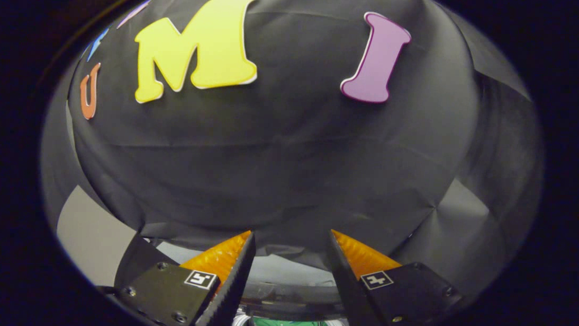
What's the camera's distance to pixel [333, 153]? Answer: 47.2 cm.
What's the camera's distance to pixel [287, 125]? Answer: 41.2 cm.
What's the camera's distance to pixel [266, 151]? Answer: 46.5 cm.
What's the camera's distance to pixel [314, 133]? Answer: 43.1 cm.
What's the camera's distance to pixel [221, 279]? Answer: 6.7 cm.
